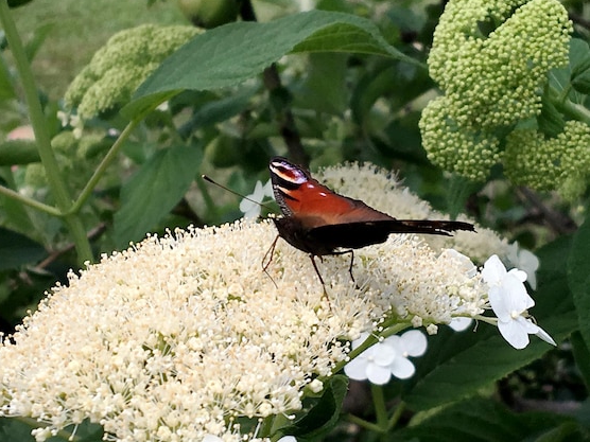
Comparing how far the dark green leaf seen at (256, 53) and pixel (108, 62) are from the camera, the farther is pixel (108, 62).
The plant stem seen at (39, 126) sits 44 cm from the camera.
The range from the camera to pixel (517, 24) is 38 cm.
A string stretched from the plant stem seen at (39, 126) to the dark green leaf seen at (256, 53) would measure 9 cm.
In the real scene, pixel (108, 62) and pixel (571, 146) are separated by 19 cm, point to point.
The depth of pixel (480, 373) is 43 cm.
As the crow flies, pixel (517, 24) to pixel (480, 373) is 12 cm.
